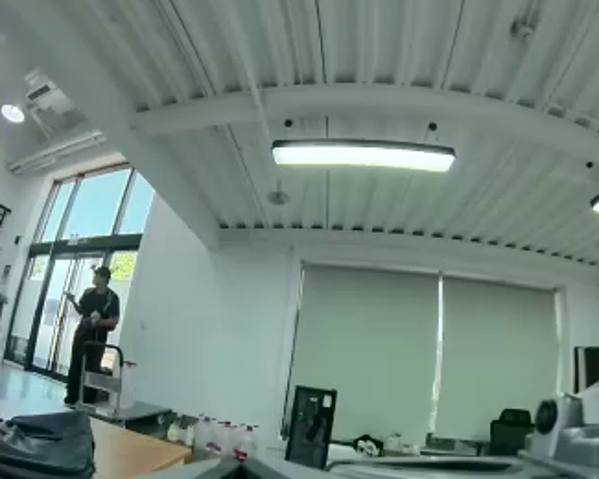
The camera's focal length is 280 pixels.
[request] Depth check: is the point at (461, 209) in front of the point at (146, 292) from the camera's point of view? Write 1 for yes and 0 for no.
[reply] 1
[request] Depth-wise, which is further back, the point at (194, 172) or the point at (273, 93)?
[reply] the point at (194, 172)
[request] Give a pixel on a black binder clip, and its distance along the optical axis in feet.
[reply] black binder clip not visible
